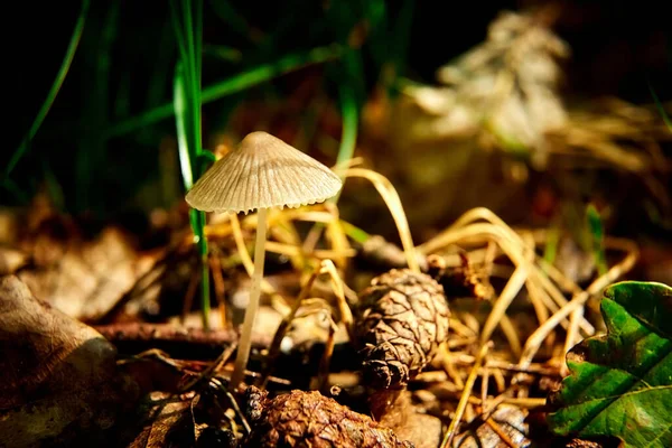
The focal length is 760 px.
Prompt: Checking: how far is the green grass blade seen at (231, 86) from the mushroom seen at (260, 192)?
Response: Looks like 0.093 m.

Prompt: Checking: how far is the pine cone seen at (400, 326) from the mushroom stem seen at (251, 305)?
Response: Looks like 0.032 m.

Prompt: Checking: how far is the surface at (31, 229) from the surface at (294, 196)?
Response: Looks like 0.125 m.

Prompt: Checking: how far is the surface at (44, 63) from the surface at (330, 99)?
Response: Looks like 0.105 m.

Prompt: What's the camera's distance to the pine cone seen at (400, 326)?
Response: 0.164 m from the camera.

